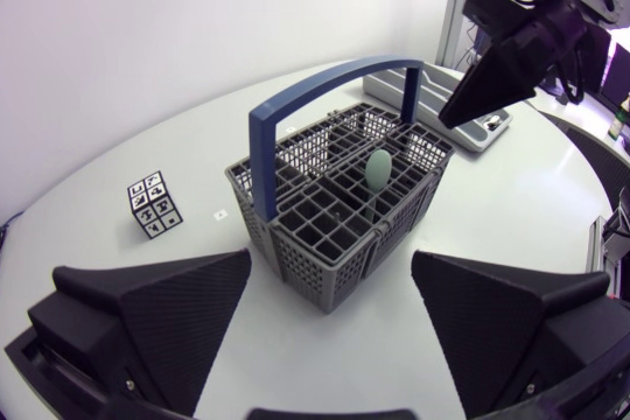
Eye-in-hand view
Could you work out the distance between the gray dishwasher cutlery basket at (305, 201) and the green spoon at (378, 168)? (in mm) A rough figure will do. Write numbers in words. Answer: Sixty-nine millimetres.
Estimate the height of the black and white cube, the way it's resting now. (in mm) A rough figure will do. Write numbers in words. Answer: Sixty-one millimetres.
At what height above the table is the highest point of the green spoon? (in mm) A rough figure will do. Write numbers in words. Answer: One hundred forty-seven millimetres.
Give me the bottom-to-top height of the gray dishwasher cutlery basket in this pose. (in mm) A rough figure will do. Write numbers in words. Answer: Two hundred nine millimetres.
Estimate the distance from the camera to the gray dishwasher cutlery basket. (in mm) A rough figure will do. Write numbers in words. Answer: Two hundred twenty millimetres.
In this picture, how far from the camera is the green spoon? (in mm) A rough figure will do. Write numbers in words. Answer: Two hundred twenty-six millimetres.
